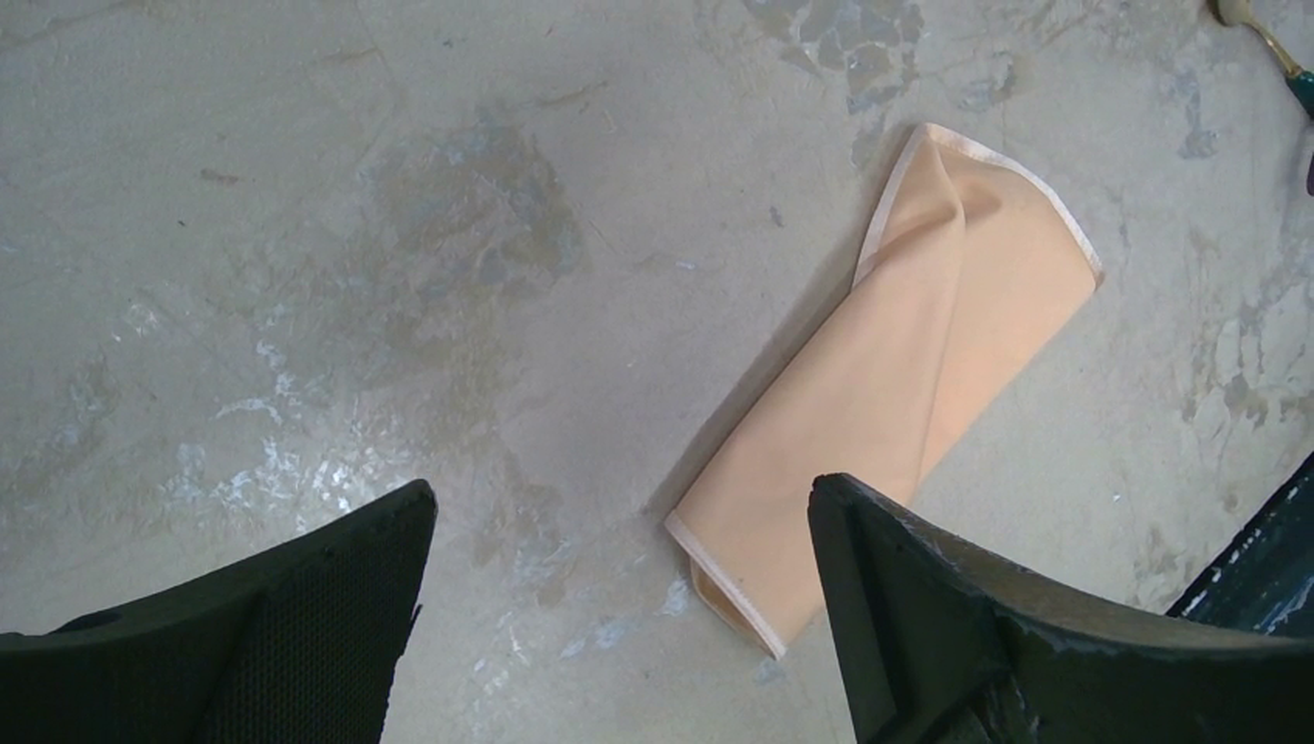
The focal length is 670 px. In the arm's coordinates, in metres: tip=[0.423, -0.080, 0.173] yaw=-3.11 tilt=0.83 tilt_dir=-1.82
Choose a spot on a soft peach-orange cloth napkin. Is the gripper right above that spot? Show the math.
Soft peach-orange cloth napkin: at (978, 264)
Going straight down, the gripper lands at: (546, 421)
Offset right in the picture ≈ 0.204 m
Offset up in the picture ≈ 0.074 m
Picture right, in the arm's axes = (cos(yaw), sin(yaw)) = (cos(-3.11), sin(-3.11)) = (-1.000, -0.032)
Picture up, in the arm's axes = (-sin(yaw), cos(yaw)) = (0.032, -1.000)
Move = offset right * picture right + offset up * picture up = 0.204 * (-1.000, -0.032) + 0.074 * (0.032, -1.000) = (-0.202, -0.081) m
Target = tip + move = (0.423, -0.080) + (-0.202, -0.081) = (0.221, -0.161) m
Length of the move = sqrt((-0.202)^2 + (-0.081)^2) = 0.218 m
Lined up (within 0.02 m)? 0.218 >= 0.02, so no
